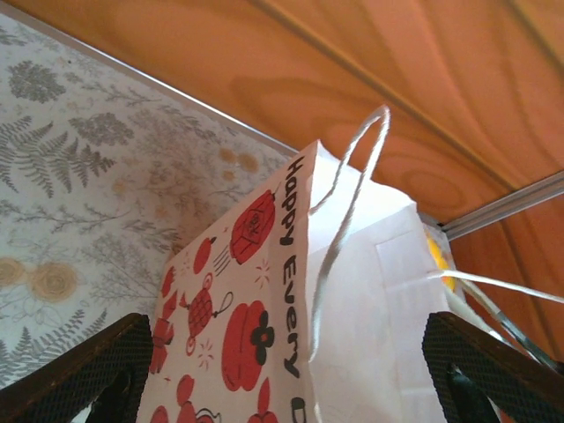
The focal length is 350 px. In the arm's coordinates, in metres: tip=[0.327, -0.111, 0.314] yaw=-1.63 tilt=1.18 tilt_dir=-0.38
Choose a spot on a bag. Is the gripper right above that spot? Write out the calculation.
Bag: at (285, 266)
Going straight down, the gripper lands at: (73, 409)
Gap right in the image ≈ 0.051 m
Gap up in the image ≈ 0.059 m
Image right, in the arm's axes = (cos(yaw), sin(yaw)) = (cos(-1.63), sin(-1.63)) = (-0.059, -0.998)
Image up, in the arm's axes = (-sin(yaw), cos(yaw)) = (0.998, -0.059)
Move = gap right × image right + gap up × image up = 0.051 × (-0.059, -0.998) + 0.059 × (0.998, -0.059) = (0.056, -0.054) m
New position = tip + move = (0.327, -0.111) + (0.056, -0.054) = (0.383, -0.165) m
Length of the move = √(0.056² + (-0.054)²) = 0.078 m
Lined up (within 0.02 m)? 0.078 ≥ 0.02, so no
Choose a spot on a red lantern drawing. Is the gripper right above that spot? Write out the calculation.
Red lantern drawing: at (249, 335)
Going straight down, the gripper lands at: (73, 409)
Gap right in the image ≈ 0.053 m
Gap up in the image ≈ 0.029 m
Image right, in the arm's axes = (cos(yaw), sin(yaw)) = (cos(-1.63), sin(-1.63)) = (-0.059, -0.998)
Image up, in the arm's axes = (-sin(yaw), cos(yaw)) = (0.998, -0.059)
Move = gap right × image right + gap up × image up = 0.053 × (-0.059, -0.998) + 0.029 × (0.998, -0.059) = (0.026, -0.055) m
New position = tip + move = (0.327, -0.111) + (0.026, -0.055) = (0.353, -0.166) m
Length of the move = √(0.026² + (-0.055)²) = 0.061 m
Lined up (within 0.02 m)? 0.061 ≥ 0.02, so no
